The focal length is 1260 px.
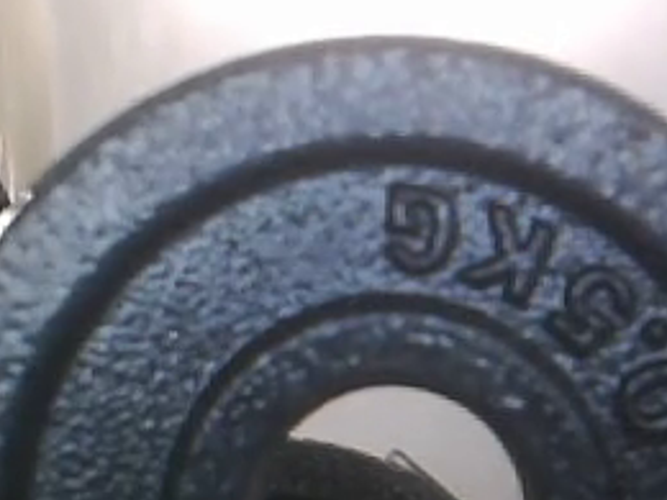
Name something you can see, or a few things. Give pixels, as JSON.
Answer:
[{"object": "black plate", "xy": [391, 491]}]

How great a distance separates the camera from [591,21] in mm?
300

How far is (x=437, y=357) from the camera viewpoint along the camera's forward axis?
0.093 m

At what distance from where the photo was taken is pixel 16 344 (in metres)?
0.091

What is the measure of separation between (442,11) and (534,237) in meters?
0.291

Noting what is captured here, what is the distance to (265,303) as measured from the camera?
3.60 inches

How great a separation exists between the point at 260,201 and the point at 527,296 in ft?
0.068

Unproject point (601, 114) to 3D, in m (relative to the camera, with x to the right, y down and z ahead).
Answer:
(0.019, -0.010, 0.091)

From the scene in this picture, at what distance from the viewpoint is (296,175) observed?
0.299 feet

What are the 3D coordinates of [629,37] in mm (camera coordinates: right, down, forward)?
(67, -48, 285)

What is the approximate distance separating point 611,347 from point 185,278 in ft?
0.104

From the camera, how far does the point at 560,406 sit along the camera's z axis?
9.3cm

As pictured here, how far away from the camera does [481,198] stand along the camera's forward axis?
92 mm

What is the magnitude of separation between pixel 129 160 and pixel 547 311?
0.106 feet

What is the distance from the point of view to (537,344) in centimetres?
9.3
